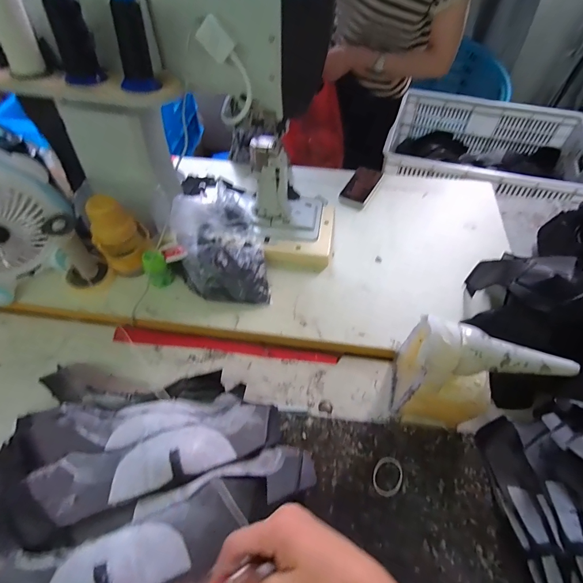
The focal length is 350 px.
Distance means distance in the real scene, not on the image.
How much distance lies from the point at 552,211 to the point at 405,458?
0.74 m

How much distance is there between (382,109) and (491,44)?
795 millimetres

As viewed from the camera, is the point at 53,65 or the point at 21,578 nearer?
the point at 21,578

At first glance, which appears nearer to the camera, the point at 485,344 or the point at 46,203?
the point at 485,344

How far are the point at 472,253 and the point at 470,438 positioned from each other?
41.0 cm

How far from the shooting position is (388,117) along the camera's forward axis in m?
1.09

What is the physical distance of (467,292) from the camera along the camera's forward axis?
28.14 inches

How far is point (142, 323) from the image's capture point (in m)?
0.70

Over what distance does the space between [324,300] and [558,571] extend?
0.50 meters

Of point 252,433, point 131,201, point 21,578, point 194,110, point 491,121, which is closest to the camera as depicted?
point 21,578

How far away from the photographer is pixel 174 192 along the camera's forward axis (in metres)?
0.78

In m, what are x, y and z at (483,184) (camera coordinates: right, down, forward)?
(0.512, -0.287, 0.935)

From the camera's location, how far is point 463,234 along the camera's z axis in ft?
2.69

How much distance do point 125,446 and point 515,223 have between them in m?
0.95

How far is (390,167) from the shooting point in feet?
3.46

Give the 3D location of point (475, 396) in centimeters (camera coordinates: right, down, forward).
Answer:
(26.5, 15.1, 50.4)

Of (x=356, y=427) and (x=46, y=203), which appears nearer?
(x=356, y=427)

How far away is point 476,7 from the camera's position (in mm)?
1371

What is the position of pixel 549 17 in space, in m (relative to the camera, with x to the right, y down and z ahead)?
(1.012, -1.073, 1.372)

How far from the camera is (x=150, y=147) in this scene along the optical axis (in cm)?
70.4

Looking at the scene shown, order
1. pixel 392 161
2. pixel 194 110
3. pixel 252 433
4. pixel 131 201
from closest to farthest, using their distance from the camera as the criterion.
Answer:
pixel 252 433, pixel 131 201, pixel 392 161, pixel 194 110

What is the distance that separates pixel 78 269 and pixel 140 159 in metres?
0.26

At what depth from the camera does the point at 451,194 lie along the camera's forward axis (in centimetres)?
90.6
